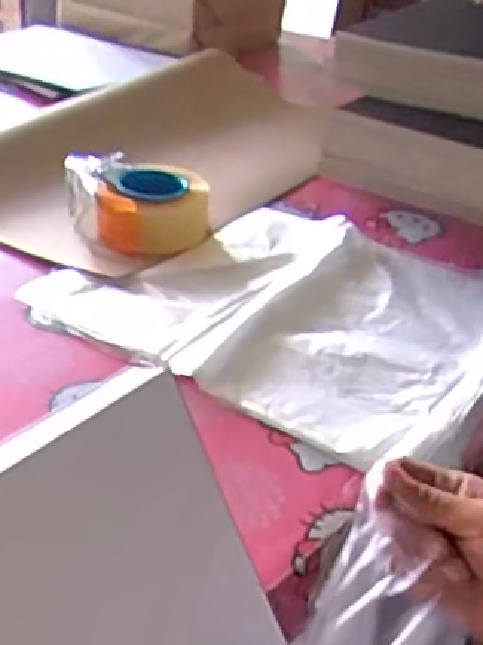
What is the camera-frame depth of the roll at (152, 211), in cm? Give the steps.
Edges: (95, 210), (208, 210)
Real size parallel to the image plane ≈ 12.6 cm
Apparent size = 208 - 95 = 113 px
Focal length ≈ 860 px
Depth = focal length * real size / apparent size = 860 * 12.6 / 113 = 95.9 cm
